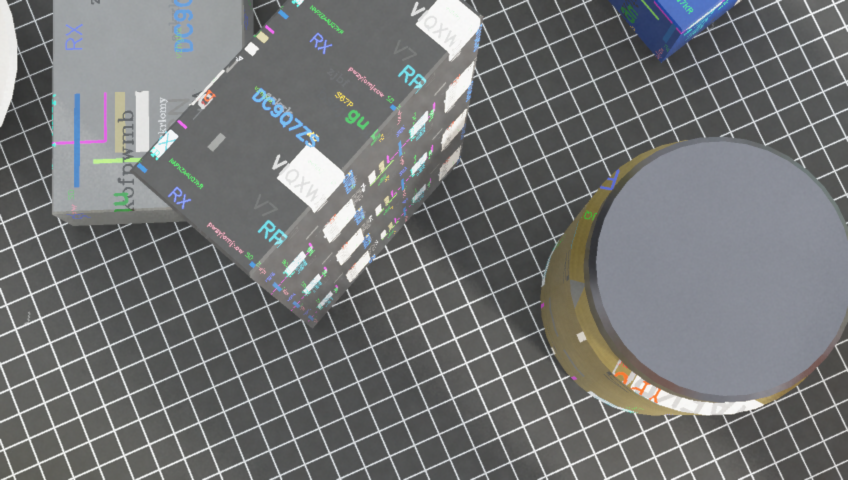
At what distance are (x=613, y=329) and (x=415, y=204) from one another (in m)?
0.127

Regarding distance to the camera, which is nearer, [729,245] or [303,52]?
[303,52]

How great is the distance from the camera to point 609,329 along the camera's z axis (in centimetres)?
35.0

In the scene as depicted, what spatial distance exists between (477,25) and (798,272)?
0.126 metres

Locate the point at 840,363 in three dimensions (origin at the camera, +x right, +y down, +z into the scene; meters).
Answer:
(0.163, 0.048, 0.463)

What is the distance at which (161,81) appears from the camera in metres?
0.449

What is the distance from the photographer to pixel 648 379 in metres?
0.352

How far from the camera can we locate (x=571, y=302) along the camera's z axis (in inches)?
14.70

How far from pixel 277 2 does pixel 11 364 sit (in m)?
0.178

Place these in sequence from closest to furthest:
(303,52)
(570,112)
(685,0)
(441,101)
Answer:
(303,52), (441,101), (685,0), (570,112)

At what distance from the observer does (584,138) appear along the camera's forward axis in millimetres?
476

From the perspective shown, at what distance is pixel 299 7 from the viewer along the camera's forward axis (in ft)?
0.989

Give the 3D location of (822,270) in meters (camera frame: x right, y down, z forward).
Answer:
(0.118, 0.009, 0.352)

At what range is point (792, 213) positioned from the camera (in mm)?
354

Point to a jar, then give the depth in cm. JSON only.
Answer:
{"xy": [699, 280], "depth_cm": 35.1}

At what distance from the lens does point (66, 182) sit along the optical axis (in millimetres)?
443

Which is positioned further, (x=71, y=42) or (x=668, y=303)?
(x=71, y=42)

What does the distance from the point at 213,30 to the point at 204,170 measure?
0.170m
